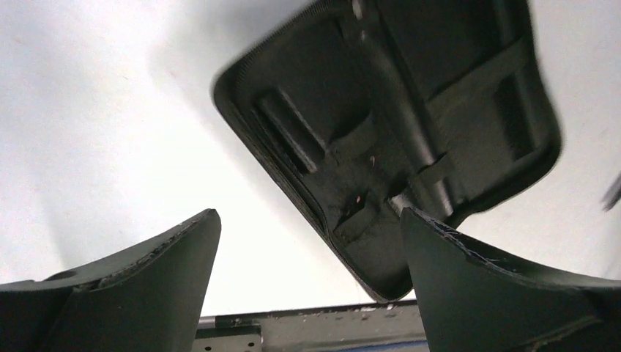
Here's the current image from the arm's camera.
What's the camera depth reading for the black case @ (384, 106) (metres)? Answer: About 0.226 metres
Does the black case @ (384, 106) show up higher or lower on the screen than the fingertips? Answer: Higher
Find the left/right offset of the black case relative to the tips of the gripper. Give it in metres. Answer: 0.054 metres to the right
